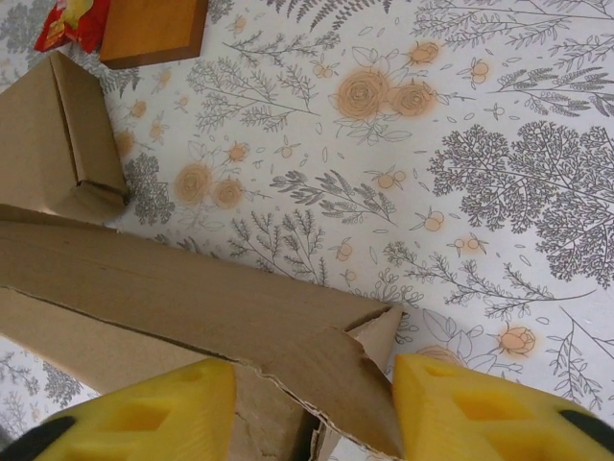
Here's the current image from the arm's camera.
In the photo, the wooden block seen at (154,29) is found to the left of the gripper.
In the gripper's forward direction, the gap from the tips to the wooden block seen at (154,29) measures 14.2 inches.
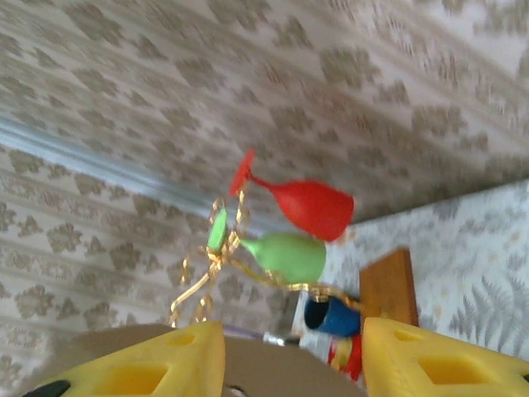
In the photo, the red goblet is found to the right of the gripper.
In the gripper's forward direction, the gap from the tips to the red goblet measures 15.8 inches.
